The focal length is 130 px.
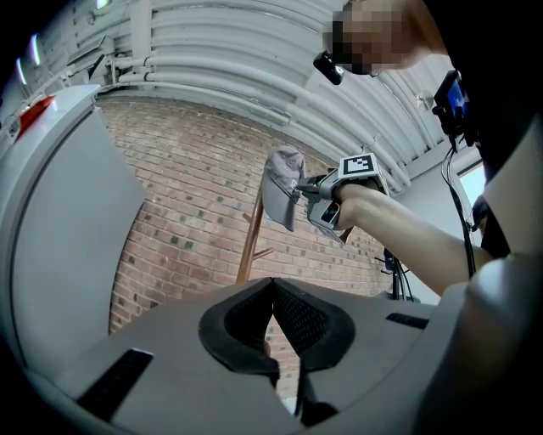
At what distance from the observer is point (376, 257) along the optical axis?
3.583 feet

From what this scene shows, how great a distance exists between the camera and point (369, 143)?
1024 millimetres

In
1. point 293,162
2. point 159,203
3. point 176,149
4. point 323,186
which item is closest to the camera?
point 323,186

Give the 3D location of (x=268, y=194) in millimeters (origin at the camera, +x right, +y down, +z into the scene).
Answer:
(-5, -49, 287)

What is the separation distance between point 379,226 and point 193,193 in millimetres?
811

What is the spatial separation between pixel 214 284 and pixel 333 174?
0.67m

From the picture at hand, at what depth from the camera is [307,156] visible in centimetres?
118.0

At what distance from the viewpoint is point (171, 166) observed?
2.175 feet

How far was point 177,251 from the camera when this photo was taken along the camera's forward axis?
550mm

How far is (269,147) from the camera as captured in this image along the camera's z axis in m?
1.02

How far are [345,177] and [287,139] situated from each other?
1199mm

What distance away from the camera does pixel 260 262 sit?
0.69 m

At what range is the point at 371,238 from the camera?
1168mm

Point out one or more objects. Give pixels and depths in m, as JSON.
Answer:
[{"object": "cap", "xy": [282, 187], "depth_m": 0.299}]

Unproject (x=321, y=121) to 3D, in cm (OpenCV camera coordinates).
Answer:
(45.9, -86.3, 96.8)

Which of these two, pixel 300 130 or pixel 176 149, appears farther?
pixel 300 130

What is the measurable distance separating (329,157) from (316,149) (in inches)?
8.08

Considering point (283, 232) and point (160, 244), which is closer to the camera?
point (160, 244)
